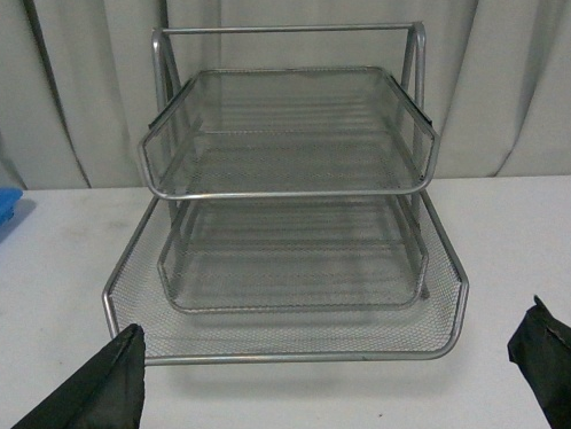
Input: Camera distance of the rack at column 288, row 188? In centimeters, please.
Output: About 39.5 centimeters
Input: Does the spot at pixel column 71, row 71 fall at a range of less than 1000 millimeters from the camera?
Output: Yep
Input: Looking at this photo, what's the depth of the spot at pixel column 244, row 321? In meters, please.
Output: About 0.479 meters
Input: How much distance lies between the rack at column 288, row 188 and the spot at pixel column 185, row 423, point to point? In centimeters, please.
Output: About 21.6 centimeters
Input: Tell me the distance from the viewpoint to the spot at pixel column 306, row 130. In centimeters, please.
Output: About 70.2 centimeters
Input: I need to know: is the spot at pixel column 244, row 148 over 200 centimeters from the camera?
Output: Nope
